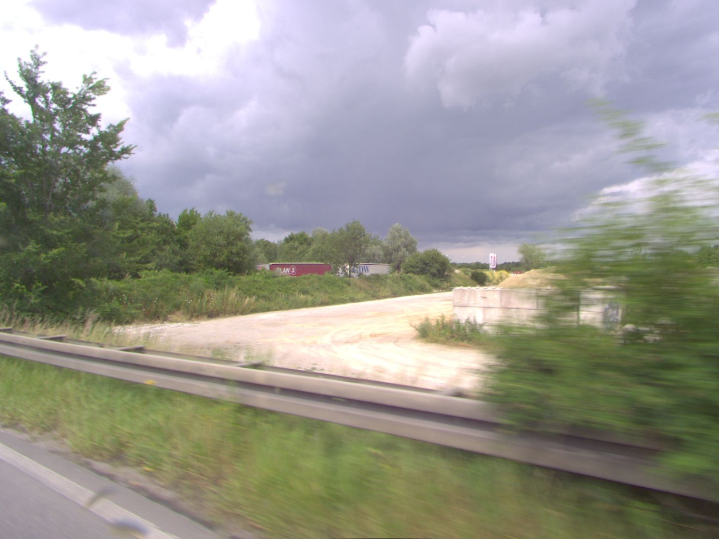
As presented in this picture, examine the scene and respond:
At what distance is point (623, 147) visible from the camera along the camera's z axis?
241cm

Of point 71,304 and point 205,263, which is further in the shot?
point 205,263

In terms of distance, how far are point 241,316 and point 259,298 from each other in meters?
5.71

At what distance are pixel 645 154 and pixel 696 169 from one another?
0.25m

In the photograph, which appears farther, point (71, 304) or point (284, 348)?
point (284, 348)

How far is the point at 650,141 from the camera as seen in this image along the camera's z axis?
2.46 meters

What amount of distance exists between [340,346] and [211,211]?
35922 mm

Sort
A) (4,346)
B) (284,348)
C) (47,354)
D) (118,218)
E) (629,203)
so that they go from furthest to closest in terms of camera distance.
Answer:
1. (284,348)
2. (118,218)
3. (4,346)
4. (47,354)
5. (629,203)

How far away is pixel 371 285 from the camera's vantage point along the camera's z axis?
6106 centimetres

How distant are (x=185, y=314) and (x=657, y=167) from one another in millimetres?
37303

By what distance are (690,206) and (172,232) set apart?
52873mm

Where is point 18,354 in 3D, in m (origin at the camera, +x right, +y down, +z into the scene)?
(-4.78, 1.14, 6.42)

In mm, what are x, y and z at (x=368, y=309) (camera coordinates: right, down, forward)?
(875, 3624, 41733)

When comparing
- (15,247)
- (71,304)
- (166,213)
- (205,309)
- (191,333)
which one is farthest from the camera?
(166,213)

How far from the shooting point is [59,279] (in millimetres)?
15074

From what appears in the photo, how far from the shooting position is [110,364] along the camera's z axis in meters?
4.96

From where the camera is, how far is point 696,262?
217 cm

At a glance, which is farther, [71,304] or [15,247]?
[71,304]

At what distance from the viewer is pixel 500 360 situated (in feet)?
52.5

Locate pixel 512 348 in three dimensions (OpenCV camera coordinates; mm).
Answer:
(6444, 3213, 18244)

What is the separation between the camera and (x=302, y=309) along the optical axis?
43.4 meters

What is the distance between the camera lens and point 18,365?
22.0ft

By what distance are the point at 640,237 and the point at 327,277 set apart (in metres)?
53.6
